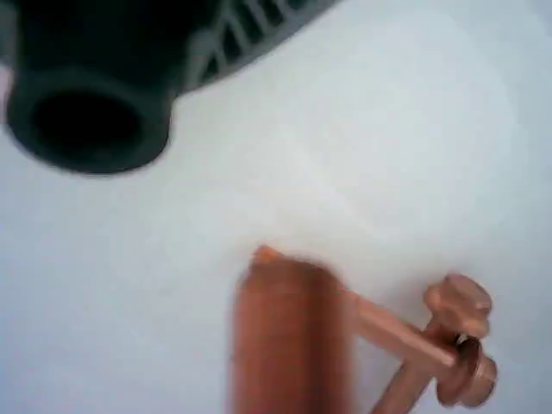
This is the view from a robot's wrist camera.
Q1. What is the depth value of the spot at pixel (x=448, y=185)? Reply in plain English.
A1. About 27.6 centimetres.

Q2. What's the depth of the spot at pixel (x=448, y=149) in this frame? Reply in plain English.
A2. I'd estimate 27.2 centimetres.

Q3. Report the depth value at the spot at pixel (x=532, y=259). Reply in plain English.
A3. The depth is 19.4 centimetres.

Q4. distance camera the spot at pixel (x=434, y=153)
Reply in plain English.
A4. 27.2 centimetres.

